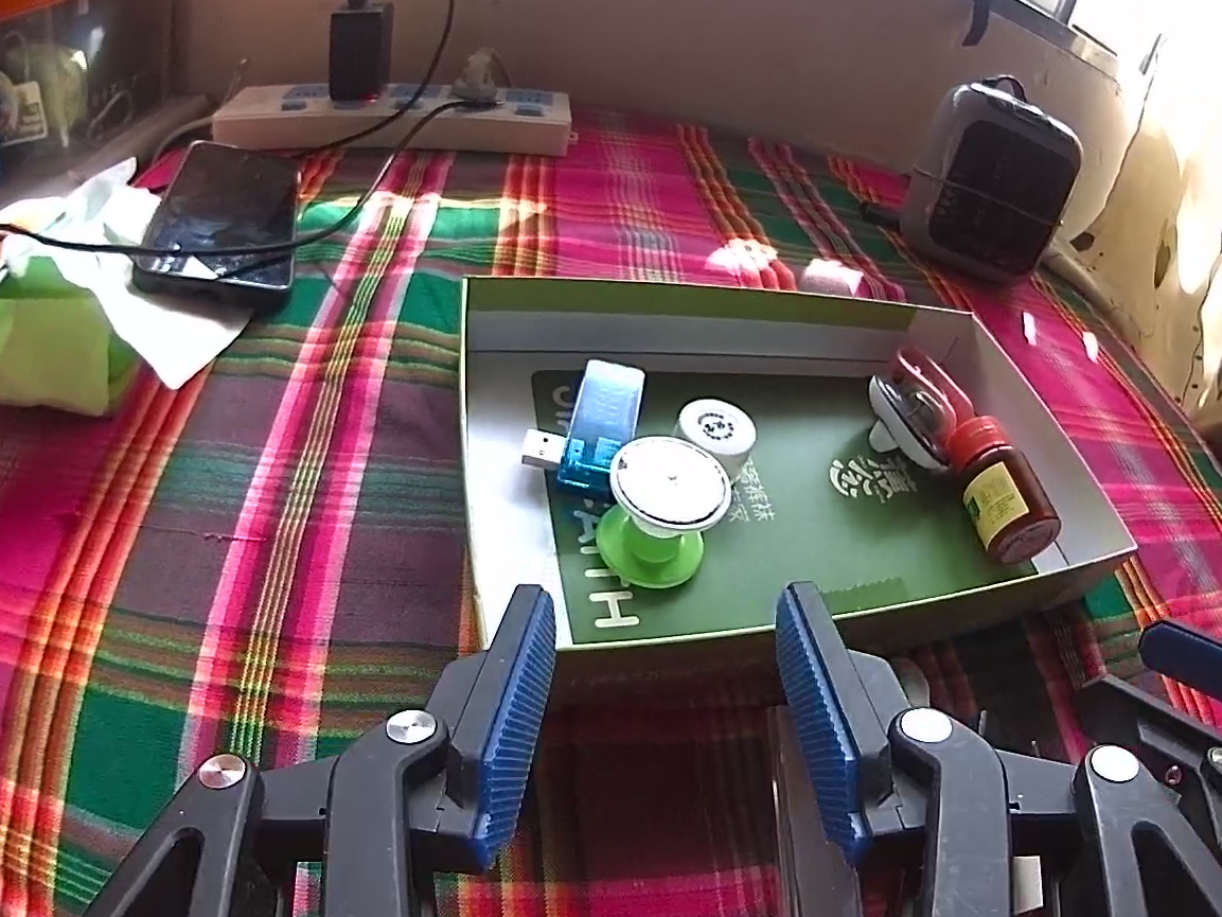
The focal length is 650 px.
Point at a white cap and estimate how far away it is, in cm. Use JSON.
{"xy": [716, 430], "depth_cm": 22.1}
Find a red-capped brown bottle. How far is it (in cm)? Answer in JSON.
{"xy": [1008, 497], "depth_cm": 21.9}
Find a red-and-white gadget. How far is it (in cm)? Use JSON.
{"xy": [913, 402], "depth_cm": 26.8}
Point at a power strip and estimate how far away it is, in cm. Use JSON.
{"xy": [399, 121], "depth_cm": 36.9}
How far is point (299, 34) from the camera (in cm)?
42.2
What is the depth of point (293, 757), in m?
0.131
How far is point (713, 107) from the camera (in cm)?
52.3
